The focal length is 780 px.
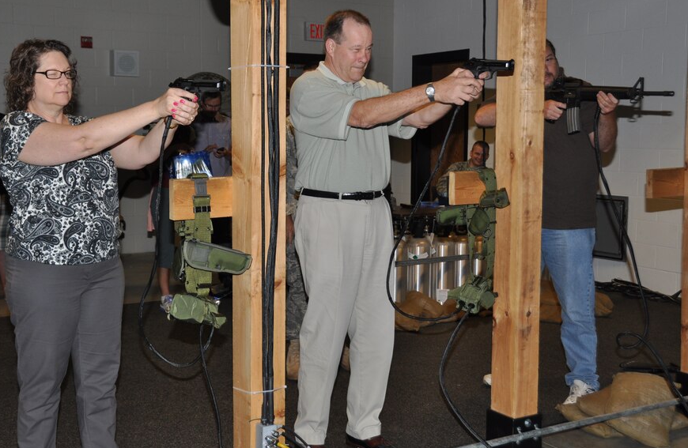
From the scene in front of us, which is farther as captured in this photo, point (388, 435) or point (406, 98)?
point (388, 435)

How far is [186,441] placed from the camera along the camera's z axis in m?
3.38

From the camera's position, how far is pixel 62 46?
8.39 ft

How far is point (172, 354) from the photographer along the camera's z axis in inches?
187

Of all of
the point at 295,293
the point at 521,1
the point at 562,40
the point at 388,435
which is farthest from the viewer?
the point at 562,40

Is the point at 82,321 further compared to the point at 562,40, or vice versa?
the point at 562,40

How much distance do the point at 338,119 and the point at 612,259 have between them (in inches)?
186

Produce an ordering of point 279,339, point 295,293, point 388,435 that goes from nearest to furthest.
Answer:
point 279,339
point 388,435
point 295,293

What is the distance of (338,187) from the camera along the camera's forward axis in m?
2.98

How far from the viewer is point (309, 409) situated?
3.01 metres

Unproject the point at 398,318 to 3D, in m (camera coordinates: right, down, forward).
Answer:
(0.37, 0.65, 5.30)

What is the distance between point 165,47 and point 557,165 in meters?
5.82

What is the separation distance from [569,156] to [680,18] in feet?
10.5

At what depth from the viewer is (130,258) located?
325 inches

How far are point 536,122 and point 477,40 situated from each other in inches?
226

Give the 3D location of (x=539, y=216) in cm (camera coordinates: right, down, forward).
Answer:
(74, -3, 292)

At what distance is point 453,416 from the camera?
12.2 ft

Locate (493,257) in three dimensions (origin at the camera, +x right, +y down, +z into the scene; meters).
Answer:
(0.57, 0.13, 2.97)

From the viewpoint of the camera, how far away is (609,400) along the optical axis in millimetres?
3477

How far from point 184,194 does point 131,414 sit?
1825 millimetres

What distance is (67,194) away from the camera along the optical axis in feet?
8.15

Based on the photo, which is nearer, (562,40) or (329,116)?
(329,116)

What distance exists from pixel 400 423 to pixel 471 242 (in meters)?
1.12
